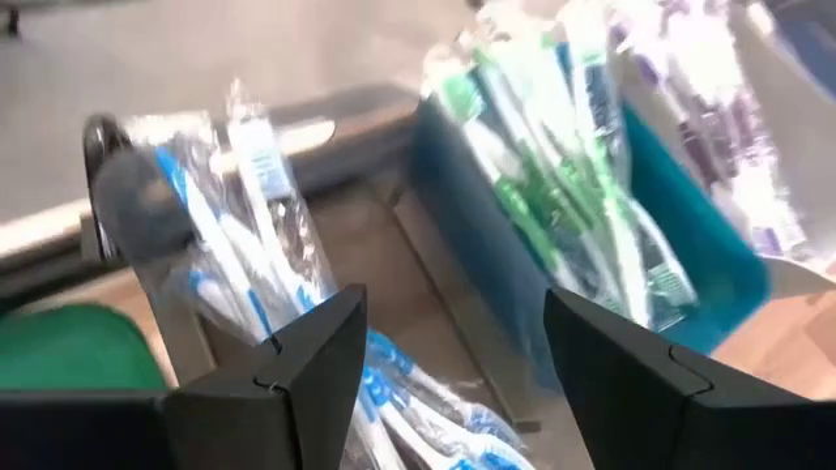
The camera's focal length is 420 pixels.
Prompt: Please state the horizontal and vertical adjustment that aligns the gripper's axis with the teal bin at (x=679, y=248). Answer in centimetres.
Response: Right 14.4 cm, then down 3.6 cm.

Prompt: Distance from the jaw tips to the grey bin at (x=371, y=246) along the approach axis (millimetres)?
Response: 137 mm.

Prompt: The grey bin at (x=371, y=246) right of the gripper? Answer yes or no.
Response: No.

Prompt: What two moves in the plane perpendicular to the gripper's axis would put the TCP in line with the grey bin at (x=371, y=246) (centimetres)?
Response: Left 4.0 cm, then down 3.4 cm.

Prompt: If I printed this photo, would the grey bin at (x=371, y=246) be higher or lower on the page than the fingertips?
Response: Higher.

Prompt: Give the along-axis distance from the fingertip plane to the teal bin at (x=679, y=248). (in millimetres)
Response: 138 mm.

